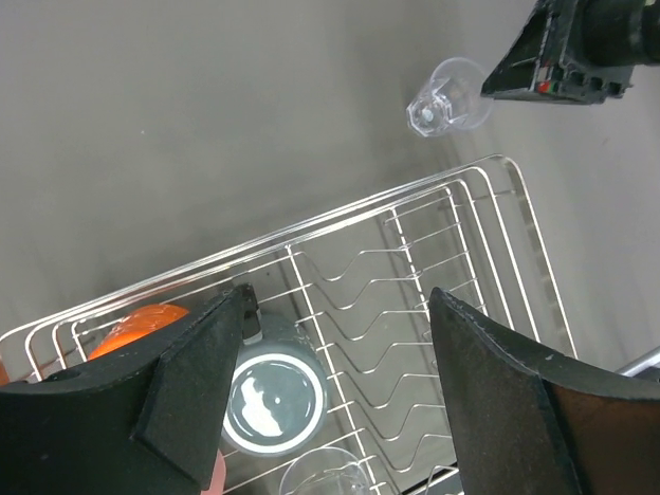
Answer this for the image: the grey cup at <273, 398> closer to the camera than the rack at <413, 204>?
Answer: yes
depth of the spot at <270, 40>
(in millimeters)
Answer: 396
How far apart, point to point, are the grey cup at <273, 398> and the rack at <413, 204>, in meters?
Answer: 0.242
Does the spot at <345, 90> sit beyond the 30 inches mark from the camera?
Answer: no
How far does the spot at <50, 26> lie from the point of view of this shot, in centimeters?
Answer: 35.5
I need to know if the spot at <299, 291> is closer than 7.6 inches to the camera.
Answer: no
